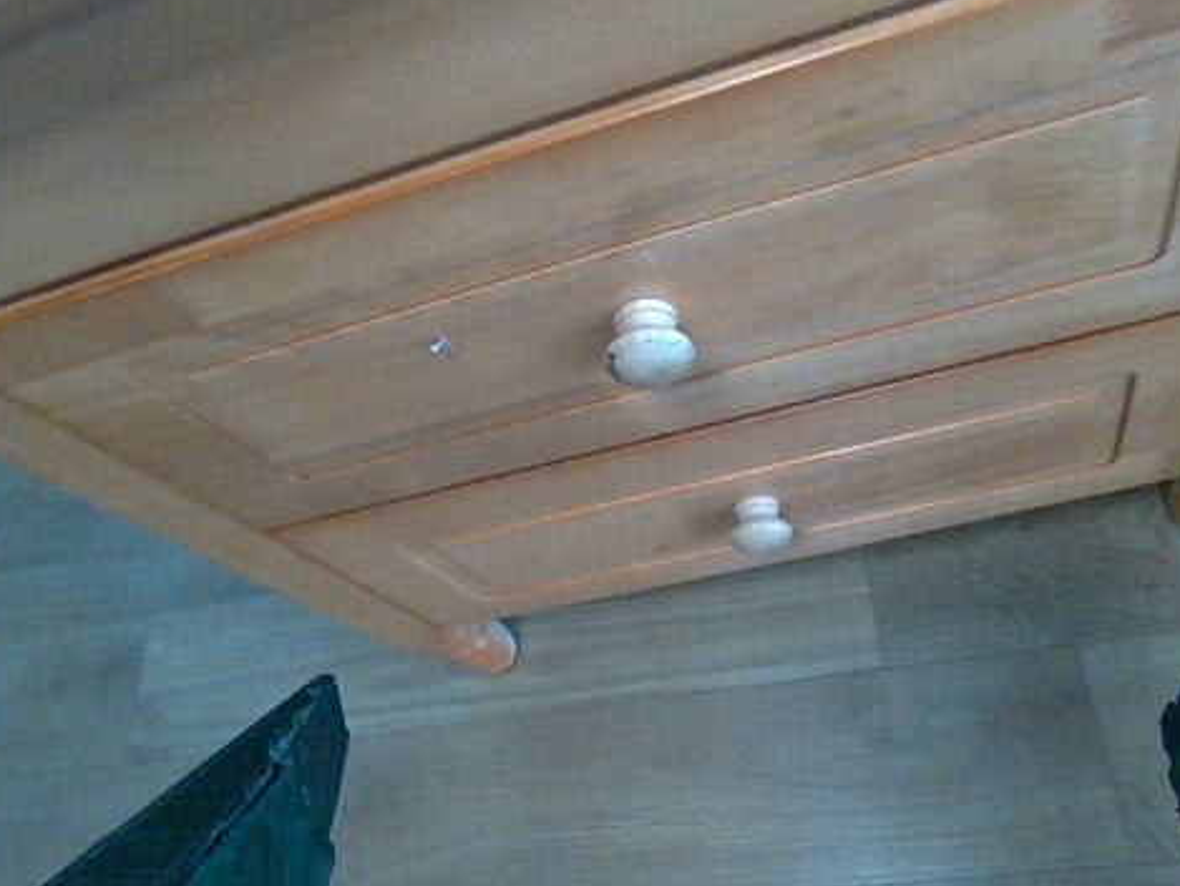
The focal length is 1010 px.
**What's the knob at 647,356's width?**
22 mm

